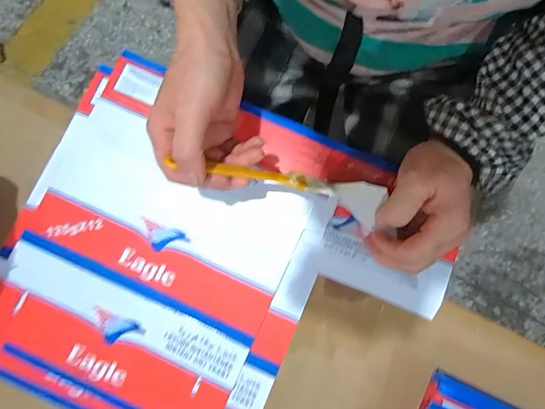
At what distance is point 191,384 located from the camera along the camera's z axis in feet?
1.145

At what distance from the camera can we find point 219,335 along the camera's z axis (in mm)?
351

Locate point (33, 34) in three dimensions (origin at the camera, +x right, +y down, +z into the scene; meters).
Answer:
(-0.780, -0.564, 1.294)

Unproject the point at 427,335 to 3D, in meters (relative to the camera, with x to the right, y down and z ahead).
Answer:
(0.141, 0.117, 0.337)

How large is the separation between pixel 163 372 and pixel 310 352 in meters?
0.129

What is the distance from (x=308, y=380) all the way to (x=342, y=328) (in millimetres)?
52

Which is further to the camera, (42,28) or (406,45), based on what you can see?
(42,28)

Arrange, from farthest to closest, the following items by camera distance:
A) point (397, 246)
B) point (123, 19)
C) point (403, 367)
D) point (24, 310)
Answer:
point (123, 19)
point (24, 310)
point (403, 367)
point (397, 246)

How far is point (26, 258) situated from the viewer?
0.374 meters

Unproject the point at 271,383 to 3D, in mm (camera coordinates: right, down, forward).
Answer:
(2, 153, 341)

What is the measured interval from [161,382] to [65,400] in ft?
0.273

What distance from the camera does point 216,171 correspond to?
0.299 m

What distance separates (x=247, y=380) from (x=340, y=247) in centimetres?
14.0

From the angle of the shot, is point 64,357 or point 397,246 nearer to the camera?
point 397,246

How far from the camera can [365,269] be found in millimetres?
347

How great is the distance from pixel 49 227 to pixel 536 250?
46.55 inches

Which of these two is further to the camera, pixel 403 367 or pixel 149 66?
pixel 149 66

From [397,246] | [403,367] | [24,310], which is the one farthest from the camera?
[24,310]

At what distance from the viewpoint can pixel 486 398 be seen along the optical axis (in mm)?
314

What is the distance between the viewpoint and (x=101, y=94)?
38.0cm

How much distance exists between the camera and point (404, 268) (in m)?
0.297

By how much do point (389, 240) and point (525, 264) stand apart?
38.20 inches

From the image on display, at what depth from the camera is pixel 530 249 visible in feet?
3.423
